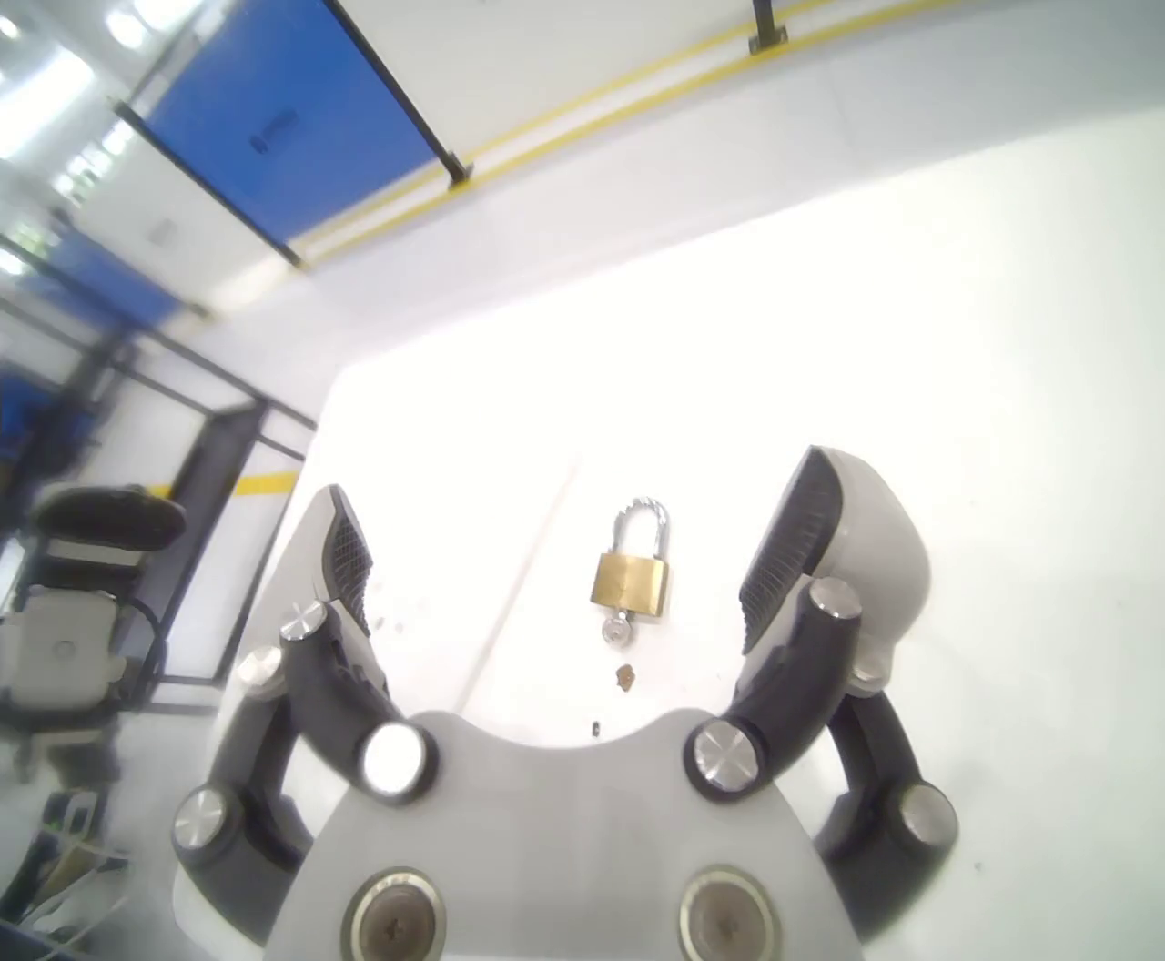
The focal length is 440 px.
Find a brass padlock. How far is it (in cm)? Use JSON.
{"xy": [629, 581], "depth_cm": 26.8}
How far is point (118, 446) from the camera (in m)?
2.75
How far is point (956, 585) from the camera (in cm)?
20.1
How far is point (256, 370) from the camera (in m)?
2.49
